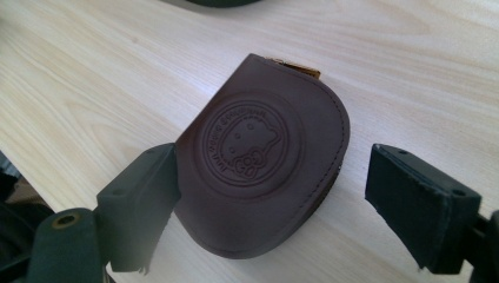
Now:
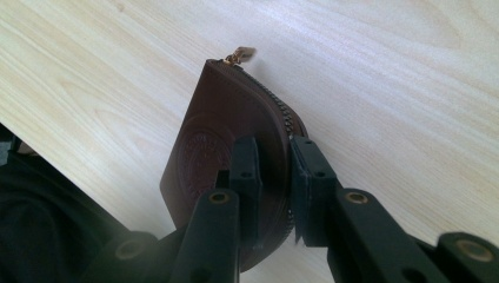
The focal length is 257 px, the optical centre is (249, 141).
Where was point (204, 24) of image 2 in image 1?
[202, 43]
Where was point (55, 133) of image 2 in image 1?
[46, 151]
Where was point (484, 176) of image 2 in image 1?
out of view
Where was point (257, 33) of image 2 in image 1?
[248, 44]
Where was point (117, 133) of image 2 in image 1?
[107, 145]
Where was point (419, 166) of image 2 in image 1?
[425, 144]
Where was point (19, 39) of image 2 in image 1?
[43, 73]
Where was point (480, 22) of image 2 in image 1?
[440, 13]
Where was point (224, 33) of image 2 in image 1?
[219, 47]
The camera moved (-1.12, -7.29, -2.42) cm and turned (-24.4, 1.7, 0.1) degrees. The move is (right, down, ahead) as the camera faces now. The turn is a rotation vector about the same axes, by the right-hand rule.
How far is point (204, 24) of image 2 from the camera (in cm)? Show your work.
Same point in image 1: (202, 43)
Lens distortion: small
Without the rotation = (202, 43) rotated by (24.4, -1.7, -0.1) degrees = (177, -120)
Shift in y = -120 − 24 = -144 px
Pixels from centre = -120 − 141 = -261 px
Depth = (focal length × move down − pixels from centre × move ahead) / shift = (257 × (-7.29) − (-261) × (-2.42)) / (-144) = (-1873.53 − 631.62) / (-144) = -2505.15 / (-144) = 17.4 cm
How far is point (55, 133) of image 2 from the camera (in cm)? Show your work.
Same point in image 1: (46, 151)
Lens distortion: small
Without the rotation = (46, 151) rotated by (24.4, -1.7, -0.1) degrees = (16, 35)
Shift in y = 35 − 133 = -98 px
Pixels from centre = 35 − 141 = -106 px
Depth = (focal length × move down − pixels from centre × move ahead) / shift = (257 × (-7.29) − (-106) × (-2.42)) / (-98) = (-1873.53 − 256.52) / (-98) = -2130.05 / (-98) = 21.7 cm
